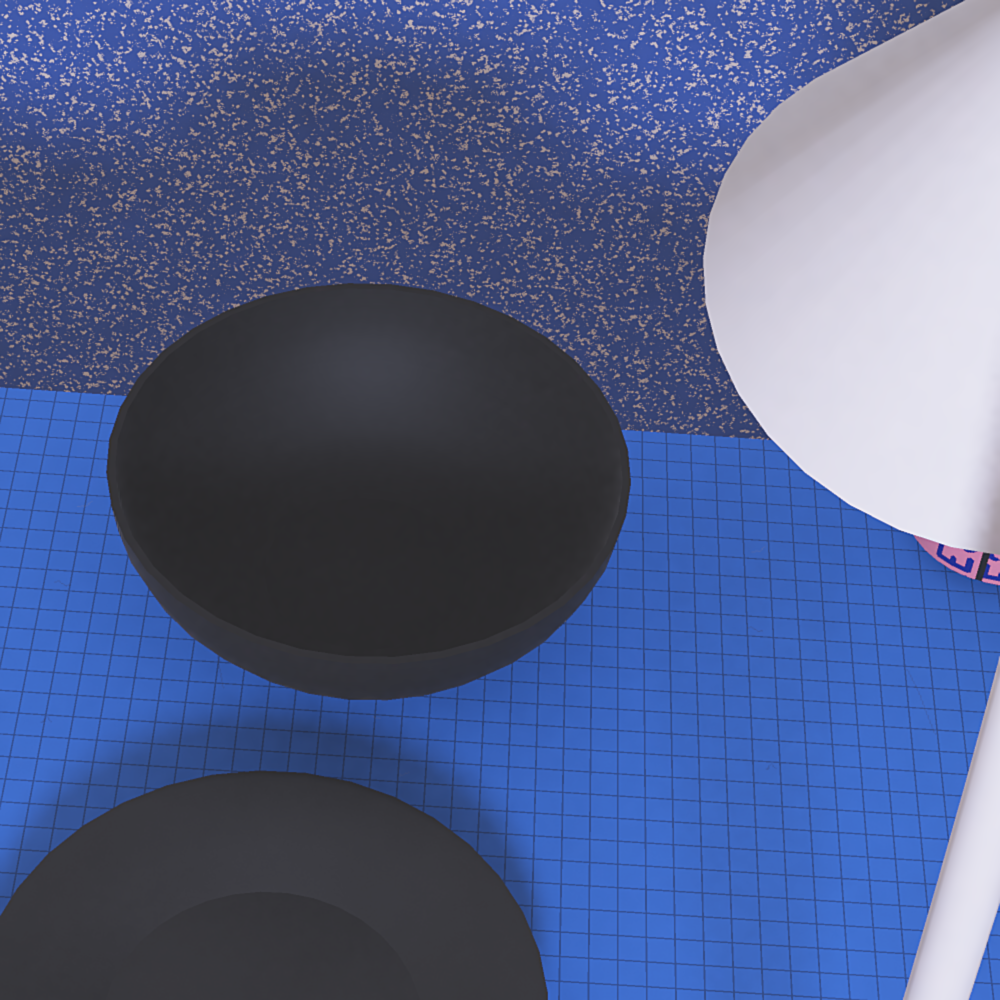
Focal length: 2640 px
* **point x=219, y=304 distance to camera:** 57.8 inches.
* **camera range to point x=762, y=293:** 21.7 inches.
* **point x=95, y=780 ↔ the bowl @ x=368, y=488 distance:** 6.5 inches.
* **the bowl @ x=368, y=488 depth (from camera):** 39.5 inches.
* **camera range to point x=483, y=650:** 34.6 inches.
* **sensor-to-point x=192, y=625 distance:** 35.0 inches.
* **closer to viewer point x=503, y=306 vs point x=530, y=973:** Point x=530, y=973.
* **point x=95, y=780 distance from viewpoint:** 35.8 inches.
